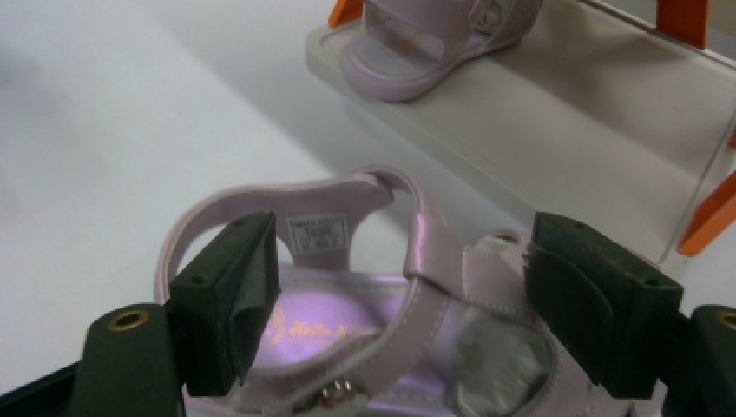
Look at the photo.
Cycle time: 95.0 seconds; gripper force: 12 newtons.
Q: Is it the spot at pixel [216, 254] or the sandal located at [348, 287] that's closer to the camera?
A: I'd say the spot at pixel [216, 254].
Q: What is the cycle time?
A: The cycle time is 95.0 seconds.
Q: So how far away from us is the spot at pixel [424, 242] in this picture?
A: It's about 9.0 cm away.
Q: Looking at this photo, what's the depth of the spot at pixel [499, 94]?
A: Depth: 23.4 cm.
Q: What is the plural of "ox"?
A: Oxen.
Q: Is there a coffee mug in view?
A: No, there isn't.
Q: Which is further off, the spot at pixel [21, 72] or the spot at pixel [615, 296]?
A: The farther one is the spot at pixel [21, 72].
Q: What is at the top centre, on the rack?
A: It is a light purple sandal.
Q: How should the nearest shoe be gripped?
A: Gently, without crushing the straps.
